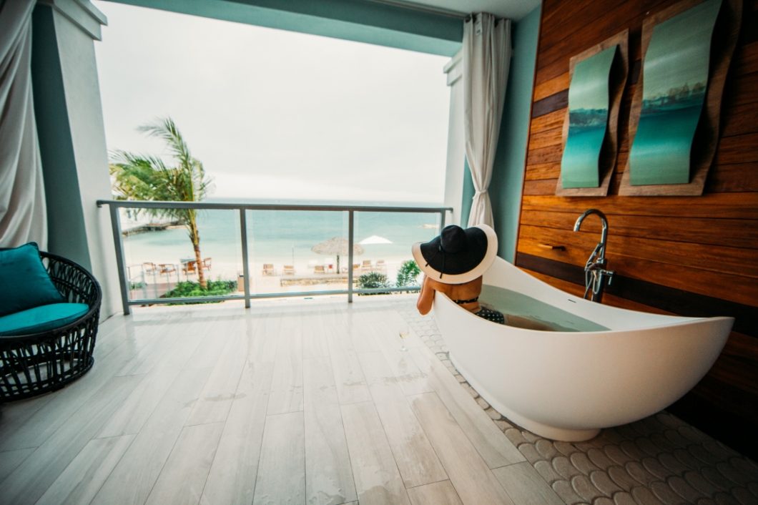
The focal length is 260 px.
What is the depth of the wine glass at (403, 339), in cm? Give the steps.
Opposite edges: (403, 329), (403, 351)
Actual span ≈ 16.6 cm
Span in pixels = 351 - 329 = 22 px
Depth = focal length × actual span / span in pixels = 260 × 16.6 / 22 = 196.2 cm
